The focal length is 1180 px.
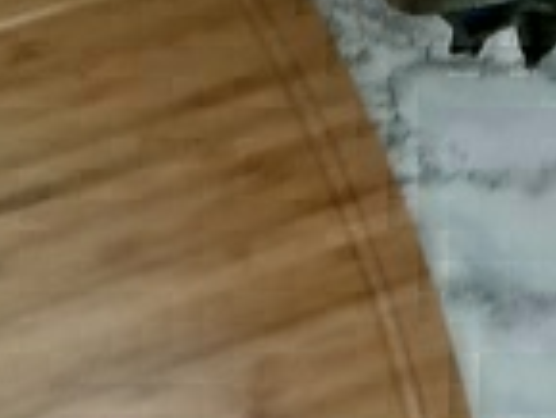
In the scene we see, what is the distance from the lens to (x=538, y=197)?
0.473 m

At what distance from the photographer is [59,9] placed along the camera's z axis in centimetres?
44.7

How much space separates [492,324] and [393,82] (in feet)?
0.341

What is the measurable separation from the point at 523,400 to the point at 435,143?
107mm

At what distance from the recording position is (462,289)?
46.4cm

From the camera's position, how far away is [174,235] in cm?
43.8

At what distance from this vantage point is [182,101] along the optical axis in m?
0.446

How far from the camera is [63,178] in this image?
437 mm

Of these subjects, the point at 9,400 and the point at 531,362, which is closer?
the point at 9,400

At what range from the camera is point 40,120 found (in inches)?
17.30

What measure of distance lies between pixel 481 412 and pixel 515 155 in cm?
10.4

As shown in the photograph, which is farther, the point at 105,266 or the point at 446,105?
the point at 446,105

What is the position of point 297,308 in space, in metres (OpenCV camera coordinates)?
(0.007, 0.037, 0.438)

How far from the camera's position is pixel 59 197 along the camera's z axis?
1.429 feet

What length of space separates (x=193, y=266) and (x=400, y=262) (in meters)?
0.078

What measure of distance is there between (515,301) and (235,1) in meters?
0.160

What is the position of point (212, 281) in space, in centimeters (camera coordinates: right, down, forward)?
(-2.4, 2.7, 43.7)

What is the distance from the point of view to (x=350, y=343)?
1.438 ft

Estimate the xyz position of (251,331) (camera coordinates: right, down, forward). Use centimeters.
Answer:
(-1.0, 4.5, 43.5)

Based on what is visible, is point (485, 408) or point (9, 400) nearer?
point (9, 400)

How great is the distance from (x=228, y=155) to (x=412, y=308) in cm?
9.0
